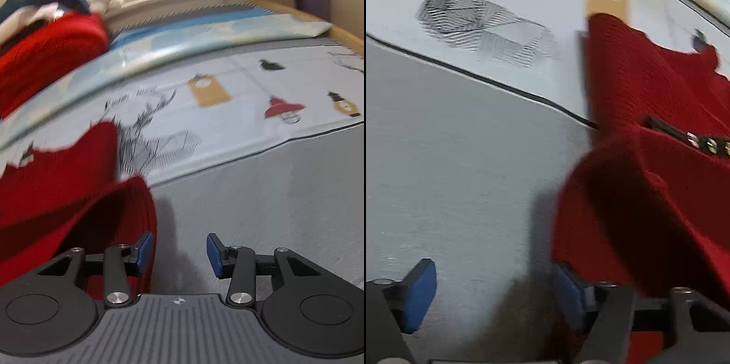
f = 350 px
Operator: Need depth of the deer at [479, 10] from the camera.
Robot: 0.262 m
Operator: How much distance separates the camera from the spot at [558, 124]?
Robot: 0.252 m
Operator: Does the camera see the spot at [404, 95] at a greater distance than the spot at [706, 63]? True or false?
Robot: false
